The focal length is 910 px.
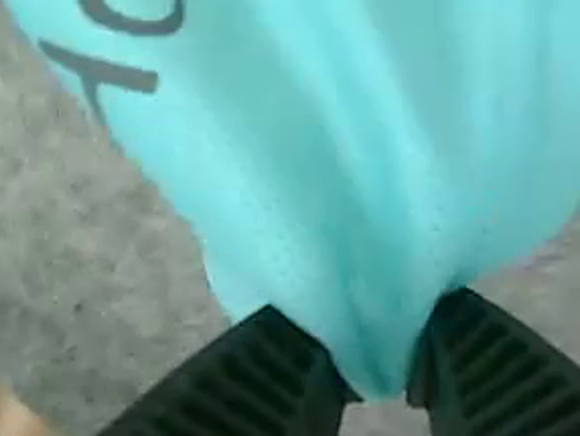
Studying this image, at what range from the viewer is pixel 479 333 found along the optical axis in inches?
4.54

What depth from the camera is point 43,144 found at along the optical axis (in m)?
0.243

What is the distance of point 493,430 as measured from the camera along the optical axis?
0.324 feet

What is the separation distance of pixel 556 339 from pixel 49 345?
13.9cm

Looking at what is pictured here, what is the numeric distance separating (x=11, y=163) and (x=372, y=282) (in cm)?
14.5

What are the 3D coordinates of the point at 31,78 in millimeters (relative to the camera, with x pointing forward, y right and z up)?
(236, -62, 35)

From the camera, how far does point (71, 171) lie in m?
0.245

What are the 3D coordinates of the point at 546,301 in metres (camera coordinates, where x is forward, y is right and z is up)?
(0.251, 0.071, -0.024)

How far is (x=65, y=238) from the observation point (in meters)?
0.254

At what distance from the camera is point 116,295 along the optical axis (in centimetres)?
26.0

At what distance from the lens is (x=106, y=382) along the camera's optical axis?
271 mm

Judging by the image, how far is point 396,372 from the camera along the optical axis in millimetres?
129

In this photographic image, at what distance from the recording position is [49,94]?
23.7 centimetres

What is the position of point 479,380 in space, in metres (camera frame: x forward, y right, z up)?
(0.107, 0.022, -0.019)
